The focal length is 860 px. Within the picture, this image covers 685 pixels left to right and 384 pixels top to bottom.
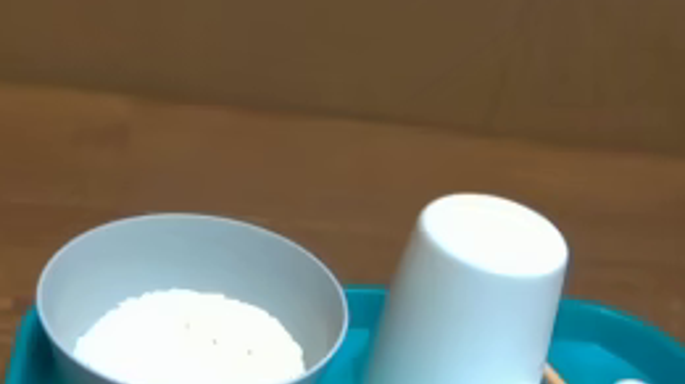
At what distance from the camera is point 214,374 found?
13.18 inches

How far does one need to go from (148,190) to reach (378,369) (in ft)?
0.650

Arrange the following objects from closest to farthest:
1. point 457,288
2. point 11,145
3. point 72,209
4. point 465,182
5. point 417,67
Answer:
point 457,288, point 72,209, point 11,145, point 465,182, point 417,67

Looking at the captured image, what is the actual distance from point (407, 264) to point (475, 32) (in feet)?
1.014

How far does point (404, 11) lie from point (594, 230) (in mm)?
190

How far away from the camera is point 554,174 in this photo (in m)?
0.604

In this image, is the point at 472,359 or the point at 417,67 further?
the point at 417,67

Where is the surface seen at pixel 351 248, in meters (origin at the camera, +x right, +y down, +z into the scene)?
(0.004, 0.031, 0.472)

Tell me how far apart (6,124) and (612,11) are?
408mm

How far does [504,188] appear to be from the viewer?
0.570 m

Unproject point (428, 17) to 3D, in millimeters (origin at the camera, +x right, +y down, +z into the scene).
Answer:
(55, -117, 598)

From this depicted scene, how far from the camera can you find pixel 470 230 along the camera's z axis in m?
0.332

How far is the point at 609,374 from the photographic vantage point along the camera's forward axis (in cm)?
40.5

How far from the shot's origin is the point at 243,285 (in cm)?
37.1

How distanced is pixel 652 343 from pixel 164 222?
230mm

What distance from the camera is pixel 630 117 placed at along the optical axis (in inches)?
25.48

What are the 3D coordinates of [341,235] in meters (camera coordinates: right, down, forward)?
(-0.002, 0.025, 0.482)

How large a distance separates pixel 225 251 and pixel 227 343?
1.66 inches

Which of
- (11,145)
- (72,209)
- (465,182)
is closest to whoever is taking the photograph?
(72,209)

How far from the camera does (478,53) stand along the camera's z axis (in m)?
0.615

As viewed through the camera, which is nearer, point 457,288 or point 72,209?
point 457,288

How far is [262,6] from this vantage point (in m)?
0.583

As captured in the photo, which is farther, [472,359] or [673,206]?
[673,206]
